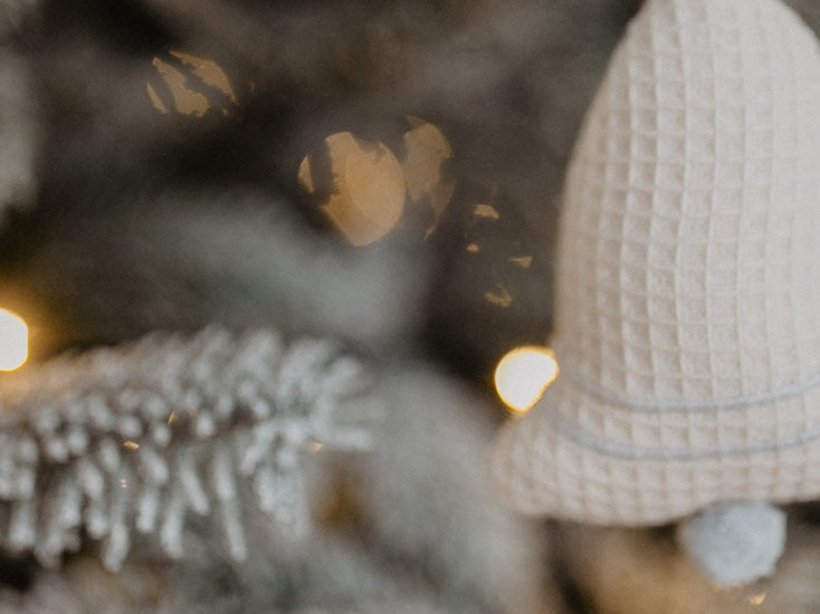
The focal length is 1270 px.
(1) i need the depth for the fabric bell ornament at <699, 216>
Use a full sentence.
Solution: The fabric bell ornament at <699, 216> lies at roughly 207 mm from the camera.
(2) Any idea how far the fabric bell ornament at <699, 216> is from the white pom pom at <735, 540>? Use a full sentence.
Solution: distance from the fabric bell ornament at <699, 216> to the white pom pom at <735, 540> is roughly 66 mm
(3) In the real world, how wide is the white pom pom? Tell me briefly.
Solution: In reality, the white pom pom is 19 mm wide.
